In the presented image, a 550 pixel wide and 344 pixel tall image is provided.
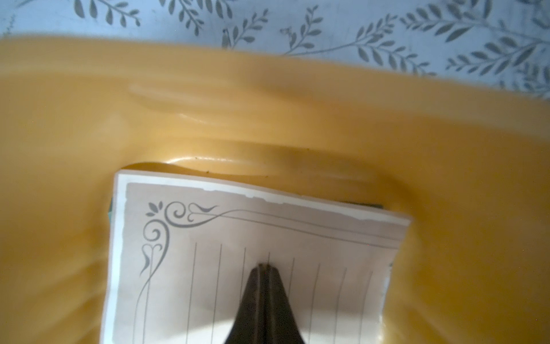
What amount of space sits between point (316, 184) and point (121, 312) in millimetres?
121

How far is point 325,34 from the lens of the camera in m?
0.093

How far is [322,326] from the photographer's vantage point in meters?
0.097

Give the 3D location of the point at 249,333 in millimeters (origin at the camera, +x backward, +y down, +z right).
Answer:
(-58, 46, -5)

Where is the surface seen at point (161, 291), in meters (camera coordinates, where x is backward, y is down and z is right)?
(-0.101, 0.059, -0.055)

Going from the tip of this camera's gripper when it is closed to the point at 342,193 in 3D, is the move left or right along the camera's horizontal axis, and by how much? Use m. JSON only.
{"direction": "right", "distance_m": 0.036}

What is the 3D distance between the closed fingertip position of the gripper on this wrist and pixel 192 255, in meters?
0.040

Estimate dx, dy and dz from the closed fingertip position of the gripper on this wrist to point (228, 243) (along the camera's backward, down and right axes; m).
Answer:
(-0.002, -0.016, -0.020)

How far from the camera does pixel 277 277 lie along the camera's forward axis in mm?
87

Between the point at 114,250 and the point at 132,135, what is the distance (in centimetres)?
5.7

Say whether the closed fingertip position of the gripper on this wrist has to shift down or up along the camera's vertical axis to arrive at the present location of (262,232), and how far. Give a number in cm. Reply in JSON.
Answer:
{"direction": "up", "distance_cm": 2.2}

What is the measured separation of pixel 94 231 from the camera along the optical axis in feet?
0.310

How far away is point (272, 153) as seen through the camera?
92 mm

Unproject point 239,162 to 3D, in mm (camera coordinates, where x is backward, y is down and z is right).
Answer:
(-93, -3, -14)

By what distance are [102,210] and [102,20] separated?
0.289 ft

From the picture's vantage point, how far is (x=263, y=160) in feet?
0.304

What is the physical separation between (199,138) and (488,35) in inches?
5.64

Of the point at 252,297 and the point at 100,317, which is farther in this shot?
the point at 100,317

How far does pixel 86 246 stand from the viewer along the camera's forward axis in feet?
0.307

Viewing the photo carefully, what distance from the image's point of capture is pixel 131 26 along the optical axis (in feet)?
0.312

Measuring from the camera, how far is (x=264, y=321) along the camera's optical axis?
0.221 feet

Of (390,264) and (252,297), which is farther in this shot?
(390,264)

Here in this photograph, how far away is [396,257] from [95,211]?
0.148m

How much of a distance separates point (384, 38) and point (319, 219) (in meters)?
0.086
